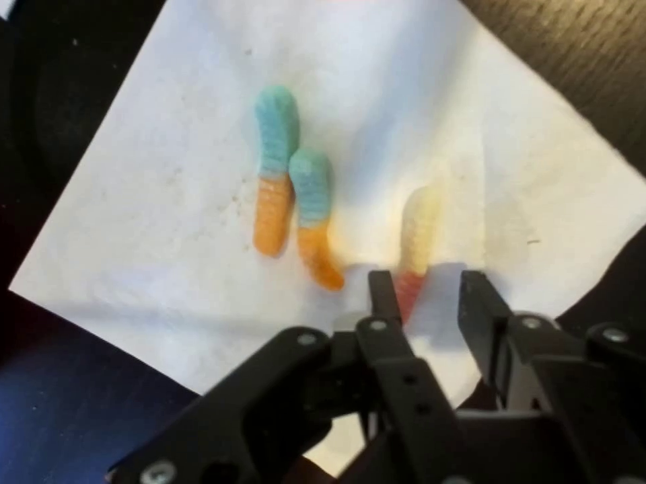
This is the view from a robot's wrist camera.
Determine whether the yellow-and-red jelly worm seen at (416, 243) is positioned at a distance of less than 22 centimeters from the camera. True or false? True.
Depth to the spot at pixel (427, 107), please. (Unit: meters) Around 0.15 meters.
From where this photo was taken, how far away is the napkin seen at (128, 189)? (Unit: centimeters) Around 17 centimeters.
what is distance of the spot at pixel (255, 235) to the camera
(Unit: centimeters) Around 17 centimeters.
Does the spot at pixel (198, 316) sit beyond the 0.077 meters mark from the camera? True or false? True.
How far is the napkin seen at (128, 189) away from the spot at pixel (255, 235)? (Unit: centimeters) Around 4 centimeters.
